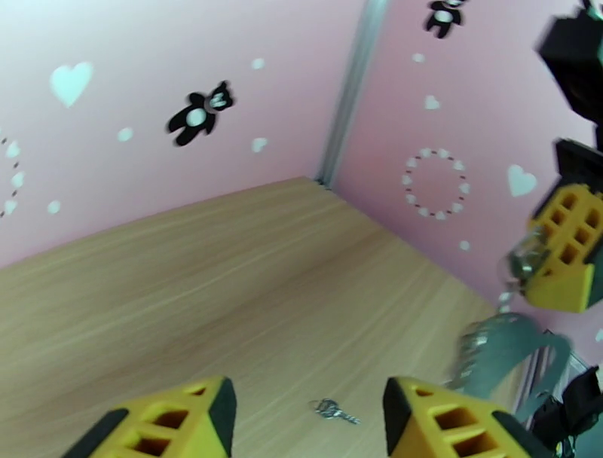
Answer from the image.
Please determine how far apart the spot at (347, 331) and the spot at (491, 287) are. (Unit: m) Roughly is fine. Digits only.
0.43

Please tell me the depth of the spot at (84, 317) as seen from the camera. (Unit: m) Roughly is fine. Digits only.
0.33

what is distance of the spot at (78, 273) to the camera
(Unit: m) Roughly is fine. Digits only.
0.39

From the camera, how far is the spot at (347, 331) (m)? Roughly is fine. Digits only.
0.44

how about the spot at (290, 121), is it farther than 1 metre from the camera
No

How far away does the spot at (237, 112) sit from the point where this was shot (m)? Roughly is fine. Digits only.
0.59

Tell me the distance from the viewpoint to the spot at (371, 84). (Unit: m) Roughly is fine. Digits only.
0.73

